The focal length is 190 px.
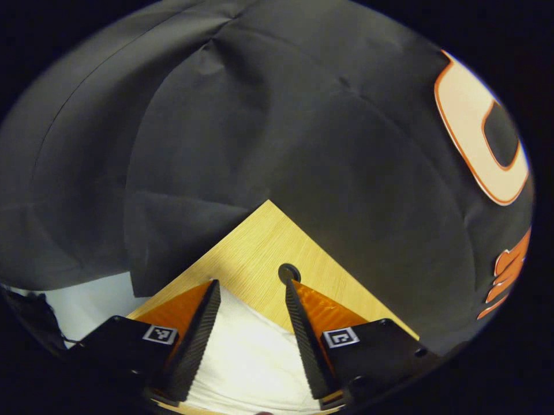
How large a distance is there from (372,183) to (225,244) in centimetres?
31.3

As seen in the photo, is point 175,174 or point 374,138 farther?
point 175,174

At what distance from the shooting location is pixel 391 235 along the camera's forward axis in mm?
356

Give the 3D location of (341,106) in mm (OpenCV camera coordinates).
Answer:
(118, -197, 263)

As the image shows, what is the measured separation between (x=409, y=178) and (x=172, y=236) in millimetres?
605

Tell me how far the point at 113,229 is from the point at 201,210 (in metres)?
0.297

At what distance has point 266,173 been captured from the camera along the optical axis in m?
0.401

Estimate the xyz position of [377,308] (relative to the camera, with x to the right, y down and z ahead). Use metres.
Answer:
(0.337, 0.359, 0.443)

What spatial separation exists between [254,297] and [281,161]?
0.303m

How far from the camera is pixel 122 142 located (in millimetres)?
231

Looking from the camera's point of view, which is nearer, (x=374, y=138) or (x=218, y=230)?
(x=374, y=138)

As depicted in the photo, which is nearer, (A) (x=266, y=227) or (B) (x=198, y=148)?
(B) (x=198, y=148)

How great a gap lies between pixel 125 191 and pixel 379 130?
550mm

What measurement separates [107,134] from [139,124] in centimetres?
6.5

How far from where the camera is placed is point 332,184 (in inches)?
14.68

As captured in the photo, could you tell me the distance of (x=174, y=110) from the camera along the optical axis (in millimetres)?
254

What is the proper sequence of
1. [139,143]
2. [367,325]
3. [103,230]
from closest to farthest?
[367,325], [139,143], [103,230]

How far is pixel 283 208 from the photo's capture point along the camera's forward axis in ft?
1.539

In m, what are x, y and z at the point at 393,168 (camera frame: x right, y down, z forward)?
(0.220, -0.082, 0.290)

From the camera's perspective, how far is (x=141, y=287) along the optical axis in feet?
2.055

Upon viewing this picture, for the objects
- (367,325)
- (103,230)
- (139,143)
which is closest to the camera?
(367,325)

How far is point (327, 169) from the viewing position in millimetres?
356

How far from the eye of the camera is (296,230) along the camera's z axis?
46.5cm
